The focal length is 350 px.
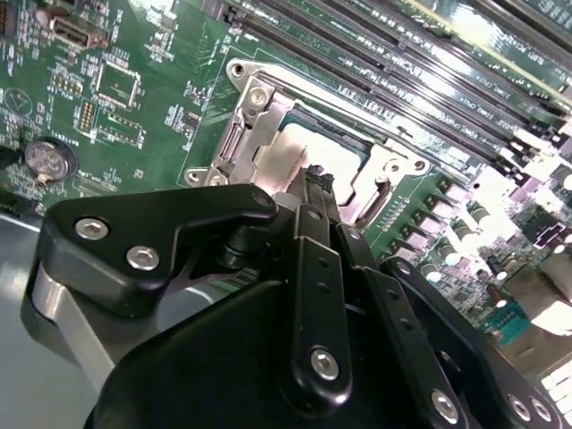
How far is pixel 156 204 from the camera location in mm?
89

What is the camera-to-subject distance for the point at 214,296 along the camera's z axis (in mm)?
209

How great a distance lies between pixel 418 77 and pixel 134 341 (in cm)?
14.1

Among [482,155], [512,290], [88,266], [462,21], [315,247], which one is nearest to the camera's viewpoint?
[88,266]

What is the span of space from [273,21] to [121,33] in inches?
2.49

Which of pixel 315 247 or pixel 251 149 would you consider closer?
pixel 315 247

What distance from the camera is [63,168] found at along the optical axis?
0.556 feet

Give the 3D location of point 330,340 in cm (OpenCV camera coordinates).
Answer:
(0.9, 2.5, 6.9)

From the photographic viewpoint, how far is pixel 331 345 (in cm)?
6.8

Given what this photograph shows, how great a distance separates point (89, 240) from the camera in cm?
7.0

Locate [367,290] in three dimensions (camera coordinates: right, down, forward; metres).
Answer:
(0.022, 0.021, 0.094)

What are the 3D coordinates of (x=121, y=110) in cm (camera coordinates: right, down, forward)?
(-7.4, -4.7, 16.0)

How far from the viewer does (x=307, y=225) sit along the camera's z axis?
113 mm

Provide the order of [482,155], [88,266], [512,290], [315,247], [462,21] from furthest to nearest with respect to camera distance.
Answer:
1. [512,290]
2. [482,155]
3. [462,21]
4. [315,247]
5. [88,266]

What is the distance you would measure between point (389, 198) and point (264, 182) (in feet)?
0.198

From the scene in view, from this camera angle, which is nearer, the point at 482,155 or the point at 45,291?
the point at 45,291

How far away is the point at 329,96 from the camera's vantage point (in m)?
0.152

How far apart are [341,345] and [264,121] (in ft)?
0.356

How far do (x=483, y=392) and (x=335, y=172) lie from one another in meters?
0.107

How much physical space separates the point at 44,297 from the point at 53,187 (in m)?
0.133

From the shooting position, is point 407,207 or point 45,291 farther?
point 407,207

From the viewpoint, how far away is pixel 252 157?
0.531 ft

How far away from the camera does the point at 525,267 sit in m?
0.195
